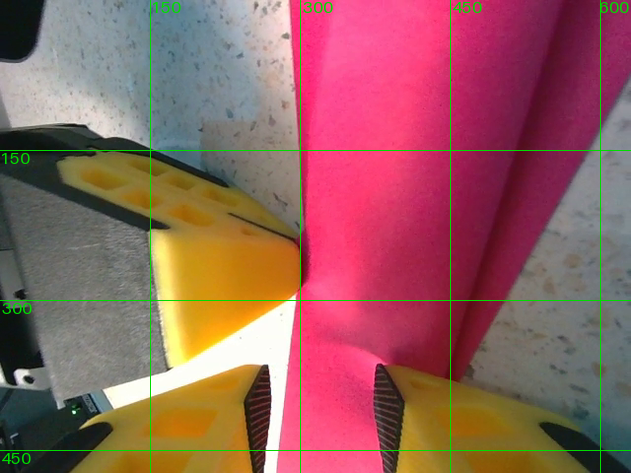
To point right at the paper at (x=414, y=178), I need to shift 1.9 cm to the right and 4.9 cm up.
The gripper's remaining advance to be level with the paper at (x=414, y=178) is 0.8 cm.
